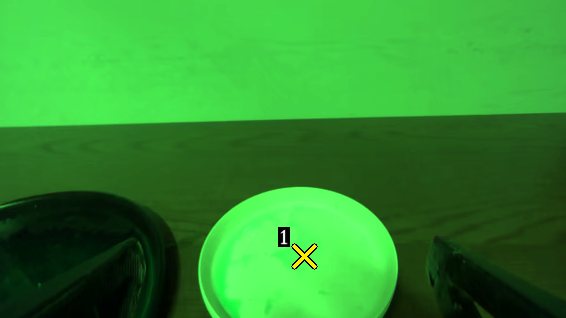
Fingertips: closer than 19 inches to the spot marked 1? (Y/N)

Y

